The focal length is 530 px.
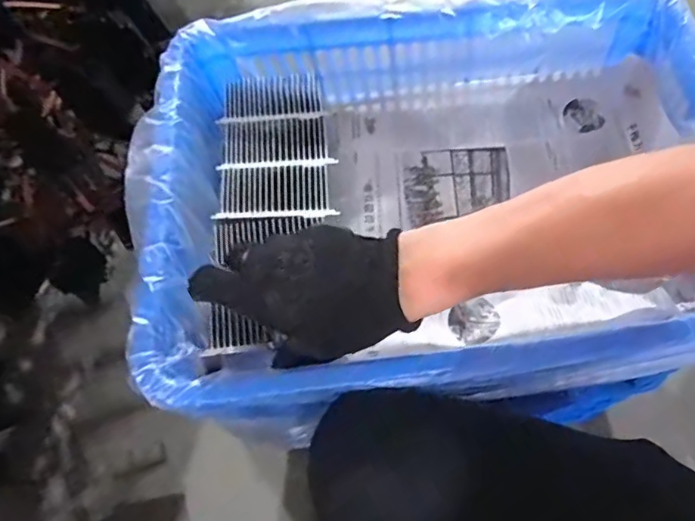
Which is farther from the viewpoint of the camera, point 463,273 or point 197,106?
point 197,106

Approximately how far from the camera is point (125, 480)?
878 mm

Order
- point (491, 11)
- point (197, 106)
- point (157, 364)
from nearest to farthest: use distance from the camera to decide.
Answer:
1. point (157, 364)
2. point (491, 11)
3. point (197, 106)

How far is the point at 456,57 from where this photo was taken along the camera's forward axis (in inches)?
20.80

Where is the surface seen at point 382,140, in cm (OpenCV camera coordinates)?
(4.2, -13.3, 58.8)

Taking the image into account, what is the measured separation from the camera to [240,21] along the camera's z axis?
1.655 ft

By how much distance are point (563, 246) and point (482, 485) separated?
0.202 metres

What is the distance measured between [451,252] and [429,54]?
0.988 feet

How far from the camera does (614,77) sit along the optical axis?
53.4 cm

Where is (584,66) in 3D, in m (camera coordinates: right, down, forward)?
(0.260, -0.214, 0.546)

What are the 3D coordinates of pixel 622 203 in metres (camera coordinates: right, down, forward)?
(0.156, -0.033, 0.280)

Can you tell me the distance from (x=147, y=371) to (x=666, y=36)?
0.529m

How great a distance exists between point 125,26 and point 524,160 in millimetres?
530

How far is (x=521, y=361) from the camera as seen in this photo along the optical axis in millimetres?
362

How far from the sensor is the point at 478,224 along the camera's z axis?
30.5 cm

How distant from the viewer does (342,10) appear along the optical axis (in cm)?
50.1

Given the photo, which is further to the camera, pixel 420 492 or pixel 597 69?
pixel 597 69

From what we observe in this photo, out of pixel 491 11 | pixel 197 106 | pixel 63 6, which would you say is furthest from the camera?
pixel 63 6

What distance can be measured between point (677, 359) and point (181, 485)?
0.749 metres

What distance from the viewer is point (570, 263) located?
303 millimetres

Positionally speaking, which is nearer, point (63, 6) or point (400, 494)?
point (400, 494)

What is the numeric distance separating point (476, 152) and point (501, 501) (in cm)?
35.3

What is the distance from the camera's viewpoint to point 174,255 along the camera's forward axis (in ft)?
1.411
